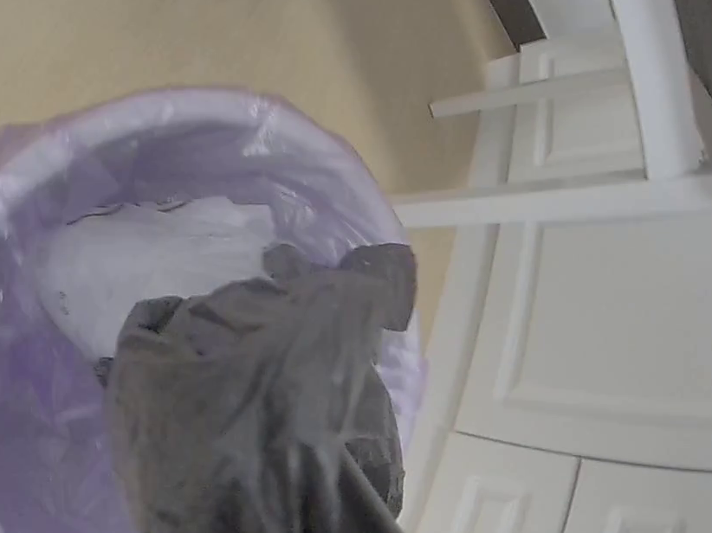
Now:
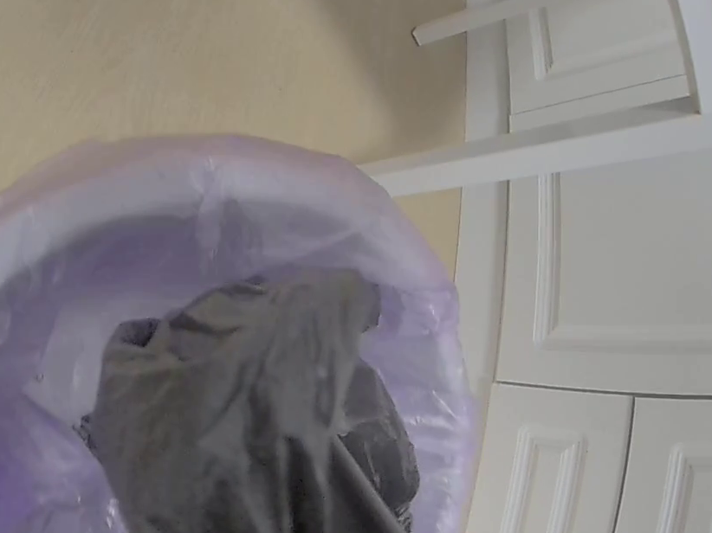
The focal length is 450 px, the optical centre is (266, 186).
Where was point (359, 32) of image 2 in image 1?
[382, 93]
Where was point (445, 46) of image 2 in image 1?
[458, 121]
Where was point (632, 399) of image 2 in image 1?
[579, 461]
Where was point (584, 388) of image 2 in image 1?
[535, 446]
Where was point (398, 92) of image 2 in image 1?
[407, 152]
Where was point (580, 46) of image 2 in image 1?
[578, 140]
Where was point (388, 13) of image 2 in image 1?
[410, 83]
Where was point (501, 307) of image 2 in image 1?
[469, 363]
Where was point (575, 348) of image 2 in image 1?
[532, 408]
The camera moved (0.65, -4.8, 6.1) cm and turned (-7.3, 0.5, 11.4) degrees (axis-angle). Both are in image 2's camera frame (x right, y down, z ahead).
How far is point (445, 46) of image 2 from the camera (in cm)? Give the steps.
In image 1: (458, 121)
Lens distortion: too large to triangulate
Estimated depth ≈ 72.7 cm
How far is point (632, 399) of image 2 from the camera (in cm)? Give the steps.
In image 1: (579, 461)
Lens distortion: too large to triangulate
Estimated depth ≈ 38.8 cm
